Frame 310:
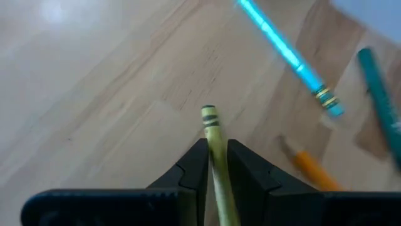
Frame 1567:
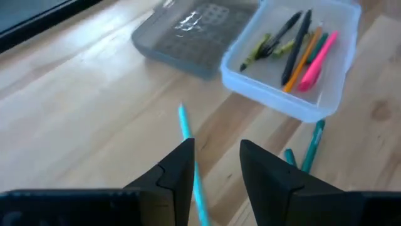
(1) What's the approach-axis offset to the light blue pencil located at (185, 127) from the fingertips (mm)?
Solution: 118mm ahead.
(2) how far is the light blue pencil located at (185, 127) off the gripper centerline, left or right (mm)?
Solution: Maybe 29mm left.
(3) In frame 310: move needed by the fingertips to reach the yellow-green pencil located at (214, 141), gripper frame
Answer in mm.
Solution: Head 4mm left, 5mm up and 1mm forward.
